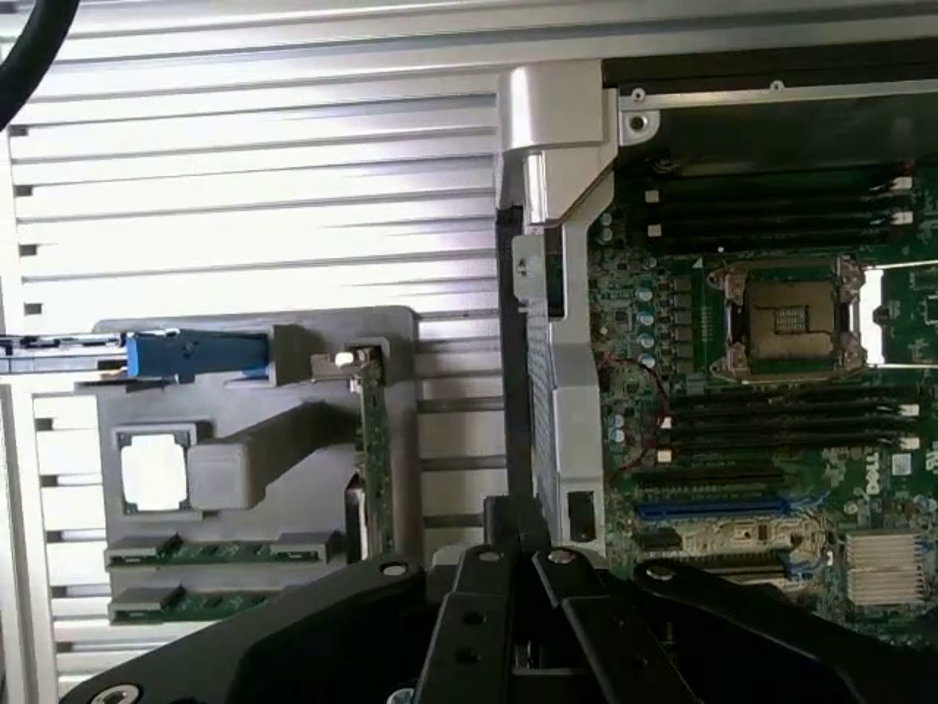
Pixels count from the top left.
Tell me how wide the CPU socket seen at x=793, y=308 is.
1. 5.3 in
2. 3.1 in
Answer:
2.
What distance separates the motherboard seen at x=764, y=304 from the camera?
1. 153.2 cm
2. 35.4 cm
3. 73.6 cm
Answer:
2.
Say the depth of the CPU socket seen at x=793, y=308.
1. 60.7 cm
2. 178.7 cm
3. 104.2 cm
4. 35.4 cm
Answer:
4.
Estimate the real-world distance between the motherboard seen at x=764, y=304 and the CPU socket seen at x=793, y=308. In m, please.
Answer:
0.019 m.
